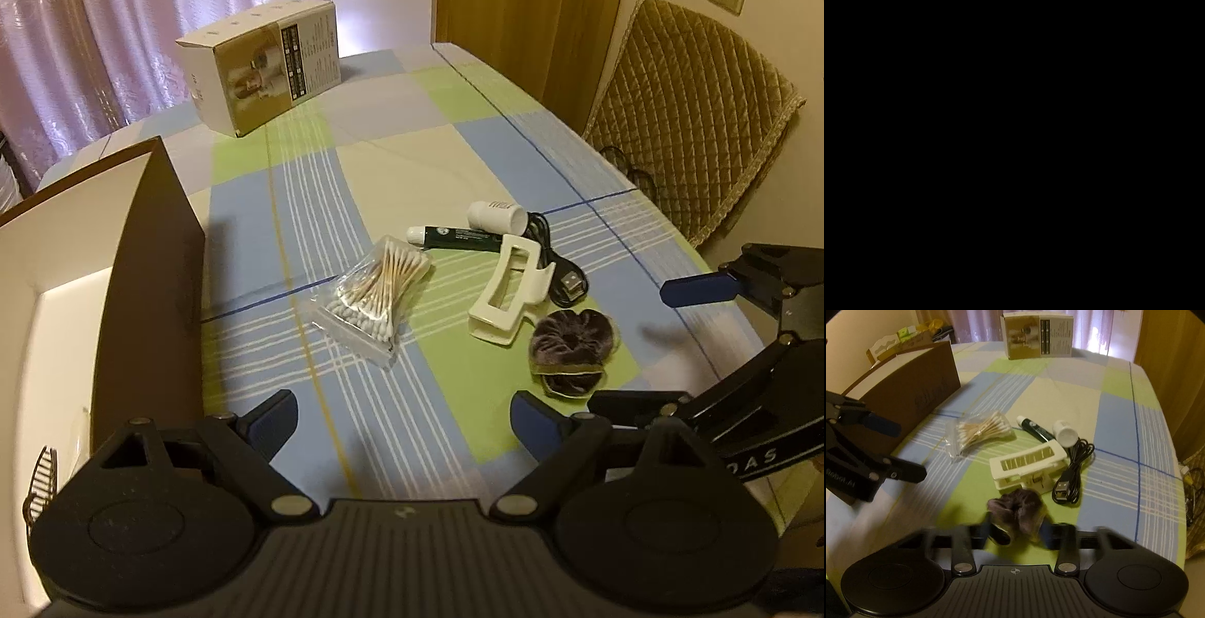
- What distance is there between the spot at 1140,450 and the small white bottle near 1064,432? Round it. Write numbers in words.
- Thirteen centimetres.
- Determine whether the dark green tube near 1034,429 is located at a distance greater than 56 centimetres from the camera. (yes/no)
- No.
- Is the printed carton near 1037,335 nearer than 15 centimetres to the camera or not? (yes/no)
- No.
